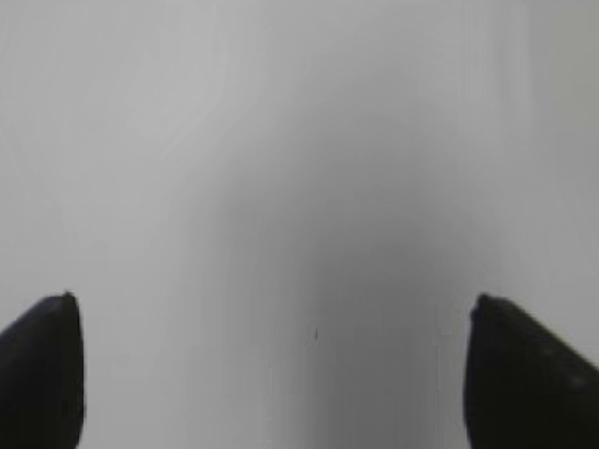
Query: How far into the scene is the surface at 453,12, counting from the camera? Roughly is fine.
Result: About 35 centimeters from the camera.
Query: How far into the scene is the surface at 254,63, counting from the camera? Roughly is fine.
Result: About 34 centimeters from the camera.
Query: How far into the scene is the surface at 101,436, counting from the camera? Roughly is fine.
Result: About 36 centimeters from the camera.
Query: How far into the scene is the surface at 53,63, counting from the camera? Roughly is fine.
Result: About 34 centimeters from the camera.
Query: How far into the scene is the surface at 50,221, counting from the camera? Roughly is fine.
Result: About 35 centimeters from the camera.
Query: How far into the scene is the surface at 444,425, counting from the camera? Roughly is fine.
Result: About 37 centimeters from the camera.
